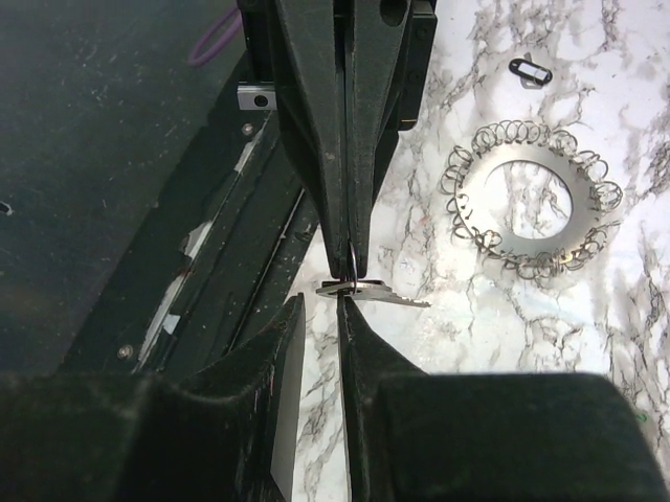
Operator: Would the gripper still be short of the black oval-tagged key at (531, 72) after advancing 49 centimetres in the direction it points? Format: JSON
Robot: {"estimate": false}
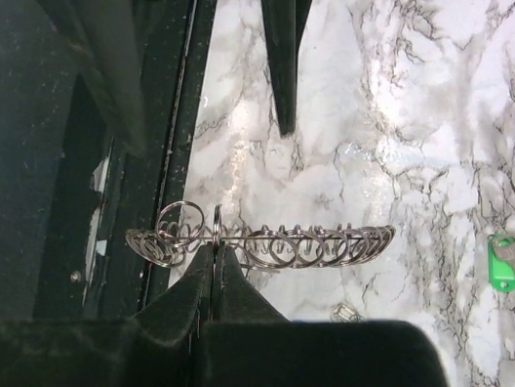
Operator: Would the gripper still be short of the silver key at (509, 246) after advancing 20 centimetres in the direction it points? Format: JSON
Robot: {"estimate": false}
